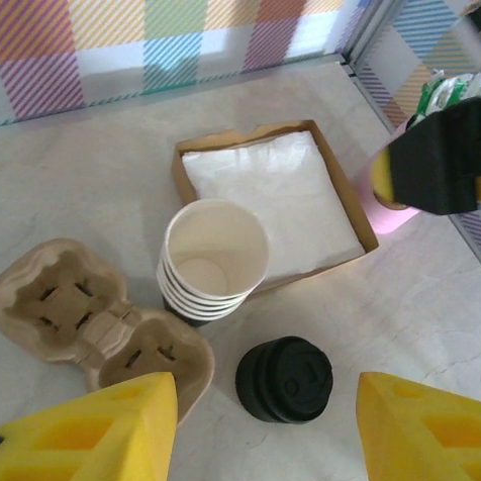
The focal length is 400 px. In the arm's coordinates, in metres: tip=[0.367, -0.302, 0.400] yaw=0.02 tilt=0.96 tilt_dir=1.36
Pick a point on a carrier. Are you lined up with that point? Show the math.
Carrier: pixel (87, 318)
Spot straight below the gripper: (154, 434)
Offset right in the picture ≈ -0.082 m
Offset up in the picture ≈ 0.107 m
Picture right, in the arm's axes = (cos(yaw), sin(yaw)) = (cos(0.02), sin(0.02)) = (1.000, 0.020)
Picture up, in the arm's axes = (-sin(yaw), cos(yaw)) = (-0.020, 1.000)
Move = offset right × picture right + offset up × picture up = -0.082 × (1.000, 0.020) + 0.107 × (-0.020, 1.000) = (-0.084, 0.105) m
Target = tip + move = (0.367, -0.302) + (-0.084, 0.105) = (0.283, -0.197) m
Distance to move = √((-0.084)² + 0.105²) = 0.134 m
Lined up (within 0.02 m)? 0.134 ≥ 0.02, so no
